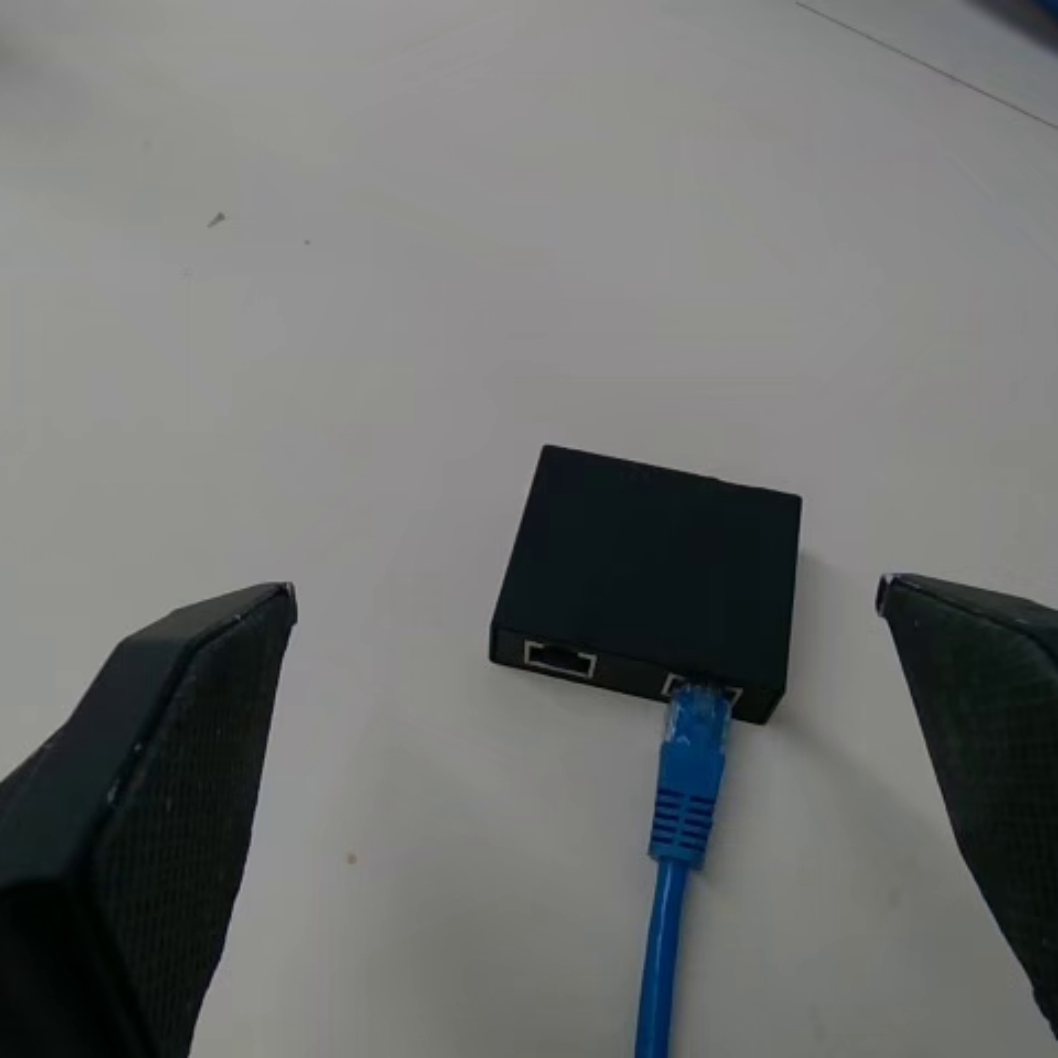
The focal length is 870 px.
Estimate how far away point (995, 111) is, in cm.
28.7
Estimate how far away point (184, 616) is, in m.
0.086
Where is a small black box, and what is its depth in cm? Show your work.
Location: (649, 583)
Endpoints: (515, 551), (790, 612)
Span in the image = sqrt((790 - 515)**2 + (612 - 551)**2) = 282 px
Actual span ~ 5.2 cm
Distance from the camera = focal length * actual span / span in the image = 870 * 5.2 / 282 = 16.0 cm
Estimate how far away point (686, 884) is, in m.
0.146
